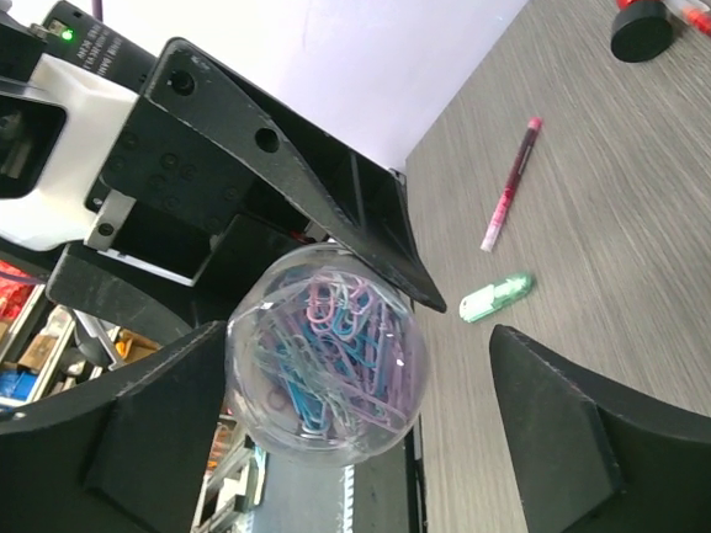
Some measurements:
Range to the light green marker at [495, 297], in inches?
approximately 16.8 in
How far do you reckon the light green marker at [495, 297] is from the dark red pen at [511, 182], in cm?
approximately 12.3 cm
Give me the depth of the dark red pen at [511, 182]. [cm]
approximately 47.2 cm
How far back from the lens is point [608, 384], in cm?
approximately 9.2 cm
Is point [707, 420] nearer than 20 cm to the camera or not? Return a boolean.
true
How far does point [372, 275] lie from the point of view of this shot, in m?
approximately 0.151 m
